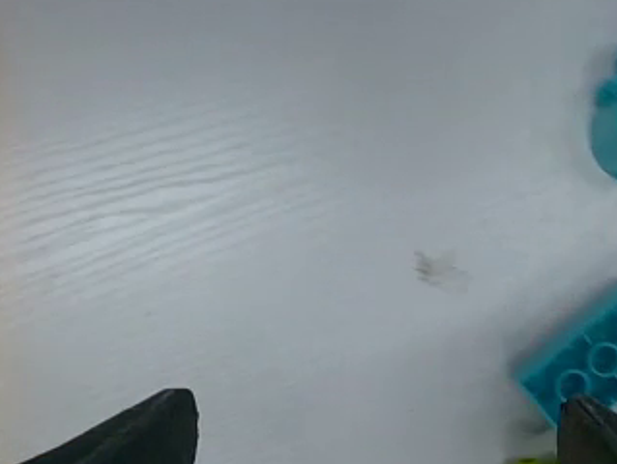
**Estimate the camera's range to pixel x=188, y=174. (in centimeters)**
About 30.1 cm.

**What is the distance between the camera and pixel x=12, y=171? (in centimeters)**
Looks like 30.3 cm.

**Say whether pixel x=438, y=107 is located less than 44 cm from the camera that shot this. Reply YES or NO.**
YES.

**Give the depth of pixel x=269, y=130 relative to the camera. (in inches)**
It's roughly 11.8 in from the lens.

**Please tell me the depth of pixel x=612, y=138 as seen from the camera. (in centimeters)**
Close to 27.4 cm.

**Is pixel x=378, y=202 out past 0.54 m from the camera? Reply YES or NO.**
NO.

